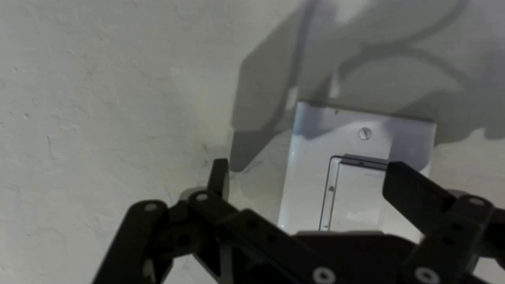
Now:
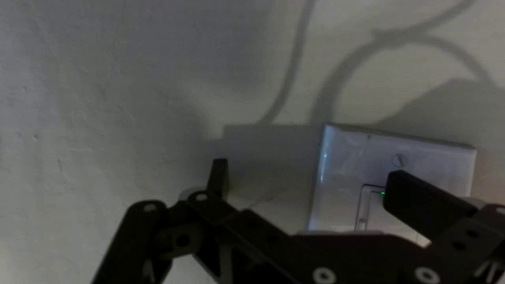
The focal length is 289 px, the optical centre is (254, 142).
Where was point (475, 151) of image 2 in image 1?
[435, 124]
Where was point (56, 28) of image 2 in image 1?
[46, 14]
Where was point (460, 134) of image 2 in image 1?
[422, 109]
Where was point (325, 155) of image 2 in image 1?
[297, 130]
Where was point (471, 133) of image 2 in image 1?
[432, 109]
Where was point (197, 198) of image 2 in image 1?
on the gripper
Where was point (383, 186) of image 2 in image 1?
[350, 158]
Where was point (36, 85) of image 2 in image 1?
[28, 67]
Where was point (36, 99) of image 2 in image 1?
[27, 80]
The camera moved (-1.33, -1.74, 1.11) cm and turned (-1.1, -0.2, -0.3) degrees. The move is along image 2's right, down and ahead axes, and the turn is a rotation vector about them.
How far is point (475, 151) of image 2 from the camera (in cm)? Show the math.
Match in image 1: (435, 124)
Lens distortion: small
Corrected for the turn = (435, 124) rotated by (1.1, 0.2, 0.3) degrees = (437, 119)
Disparity in x = 437 − 475 = -38 px
Pixels from centre = 437 − 254 = 183 px
Depth = (focal length × move right − pixels from centre × move ahead) / disparity = (289 × (-1.33) − 183 × 1.11) / (-38) = (-384.37 − 203.13) / (-38) = -587.5 / (-38) = 15.5 cm
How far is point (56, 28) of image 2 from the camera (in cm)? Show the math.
Match in image 1: (46, 14)
Lens distortion: small
Corrected for the turn = (46, 14) rotated by (1.1, 0.2, 0.3) degrees = (46, 7)
Disparity in y = 7 − 28 = -21 px
Pixels from centre = 7 − 142 = -135 px
Depth = (focal length × move down − pixels from centre × move ahead) / disparity = (289 × (-1.74) − (-135) × 1.11) / (-21) = (-502.86 − (-149.85)) / (-21) = -353.01 / (-21) = 16.8 cm
